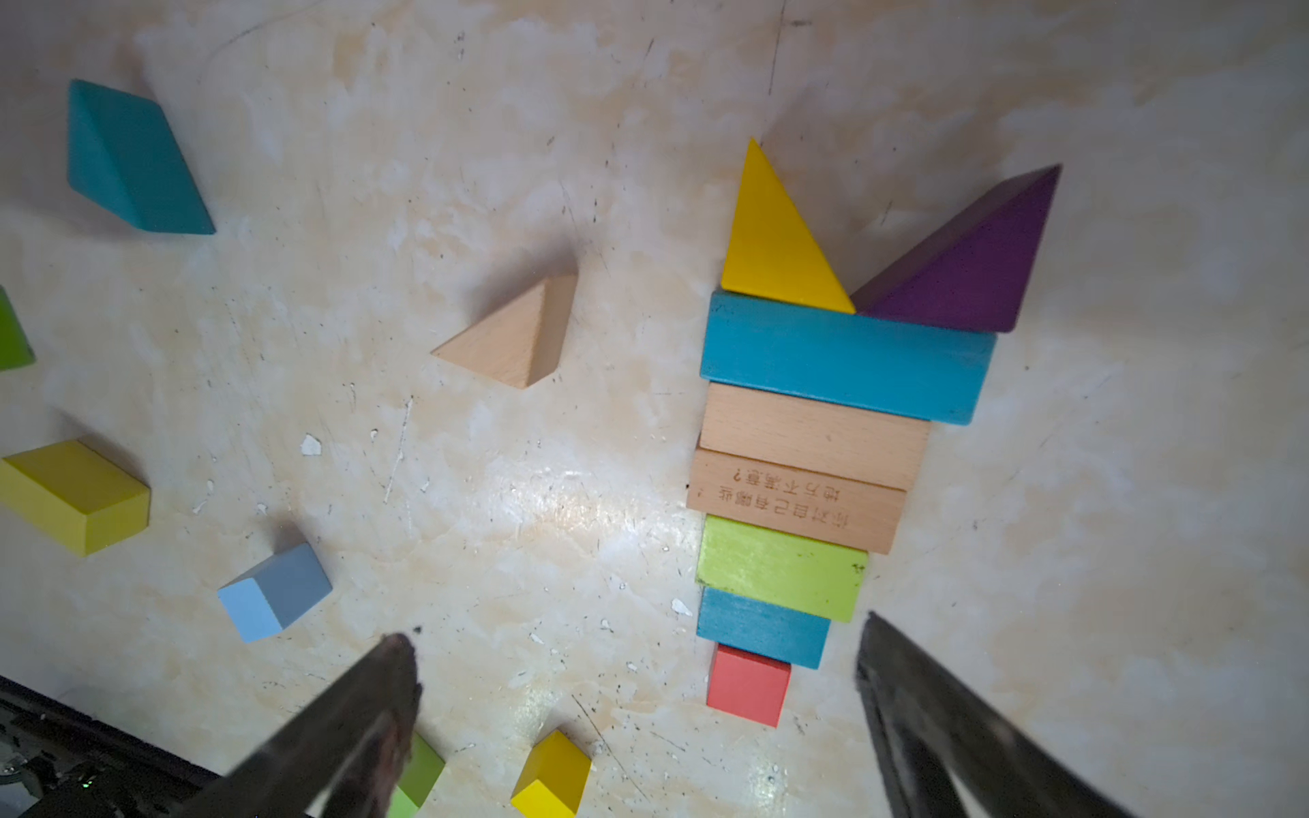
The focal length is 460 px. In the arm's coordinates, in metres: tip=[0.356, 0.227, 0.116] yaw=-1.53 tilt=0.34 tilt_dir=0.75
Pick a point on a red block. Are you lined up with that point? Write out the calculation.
Red block: pixel (747, 677)
Going straight down, the gripper lands at: (694, 489)
Gap right in the image ≈ 0.024 m
Gap up in the image ≈ -0.076 m
Image right, in the arm's axes = (cos(yaw), sin(yaw)) = (cos(-1.53), sin(-1.53)) = (0.041, -0.999)
Image up, in the arm's axes = (-sin(yaw), cos(yaw)) = (0.999, 0.041)
Move = gap right × image right + gap up × image up = 0.024 × (0.041, -0.999) + (-0.076) × (0.999, 0.041) = (-0.075, -0.027) m
New position = tip + move = (0.356, 0.227) + (-0.075, -0.027) = (0.281, 0.200) m
Length of the move = √((-0.075)² + (-0.027)²) = 0.080 m
Lined up (within 0.02 m)? 0.080 ≥ 0.02, so no
